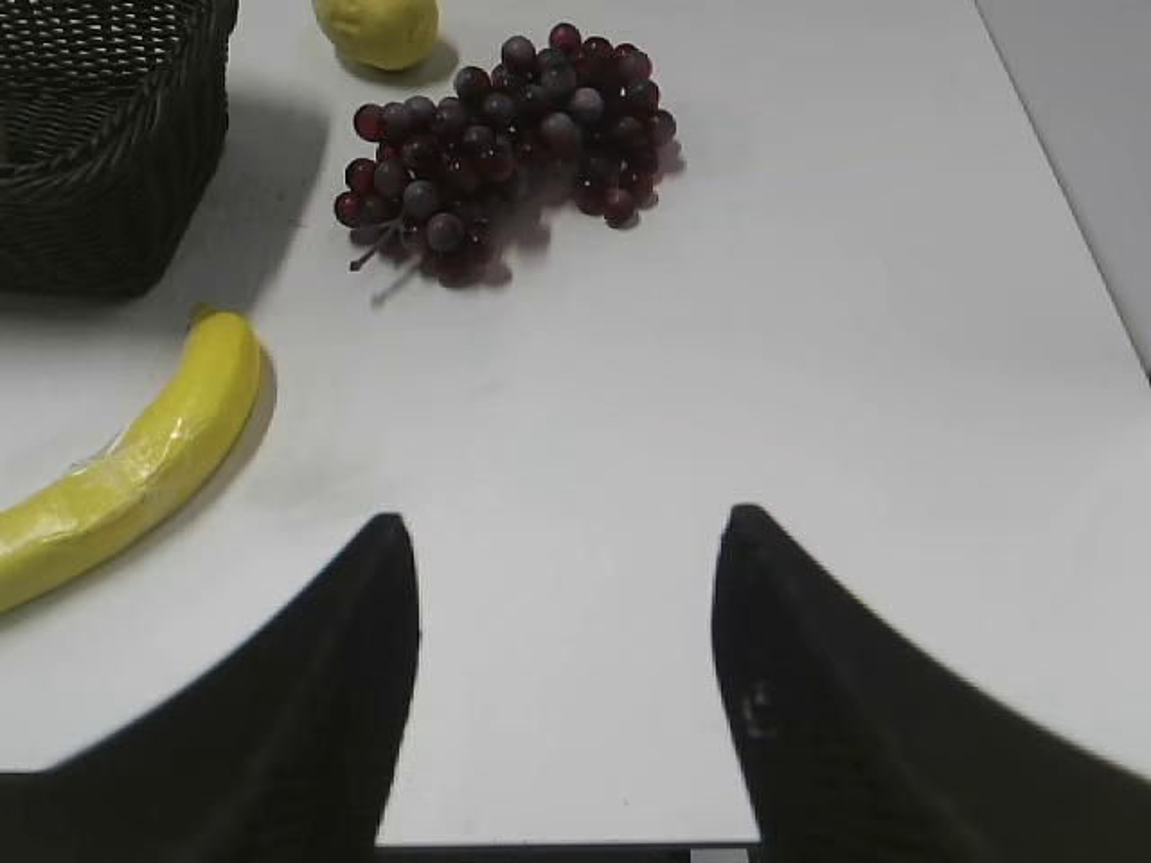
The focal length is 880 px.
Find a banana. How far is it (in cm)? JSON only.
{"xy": [126, 475], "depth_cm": 35.5}
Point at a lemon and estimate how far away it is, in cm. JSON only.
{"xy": [380, 27], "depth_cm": 53.0}
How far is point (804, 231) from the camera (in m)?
0.47
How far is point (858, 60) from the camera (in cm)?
56.8
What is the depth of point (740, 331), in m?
0.43
